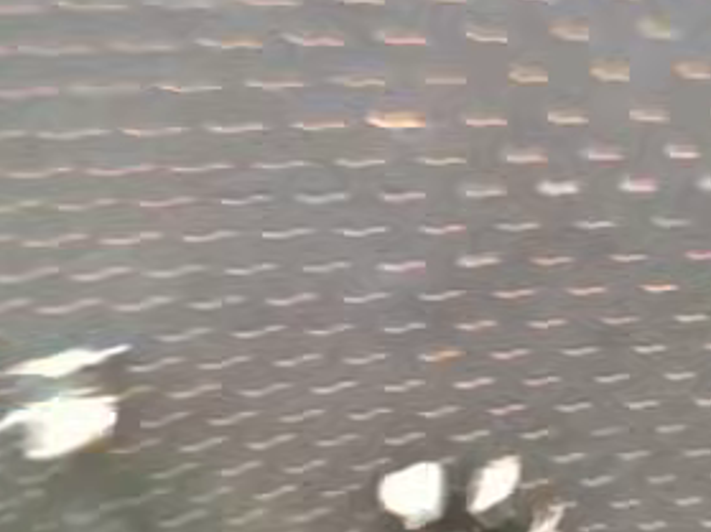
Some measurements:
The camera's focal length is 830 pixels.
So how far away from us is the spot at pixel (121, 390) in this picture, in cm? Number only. 29.6
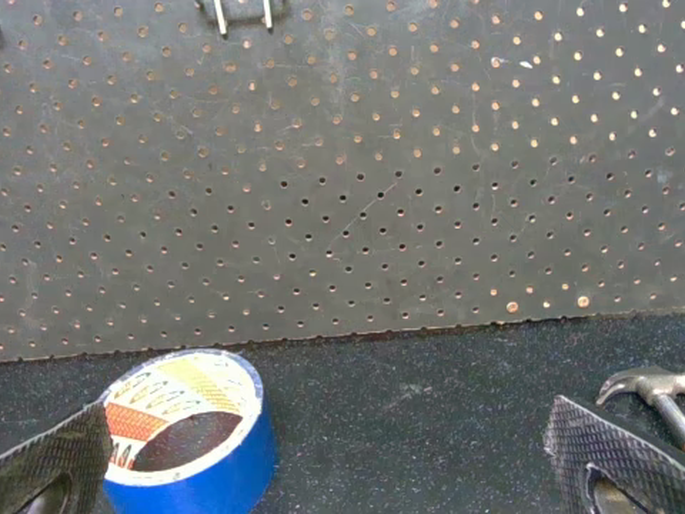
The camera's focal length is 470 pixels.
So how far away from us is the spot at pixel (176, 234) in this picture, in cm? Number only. 32.3
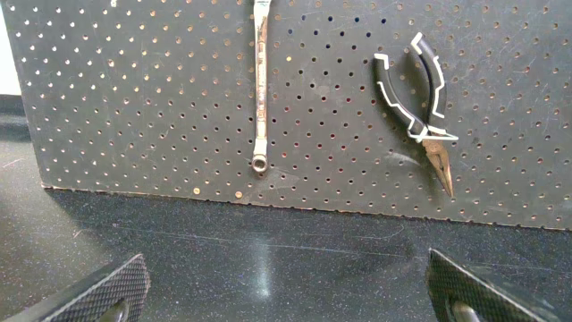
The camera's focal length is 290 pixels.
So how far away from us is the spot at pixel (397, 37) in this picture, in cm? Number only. 28.2
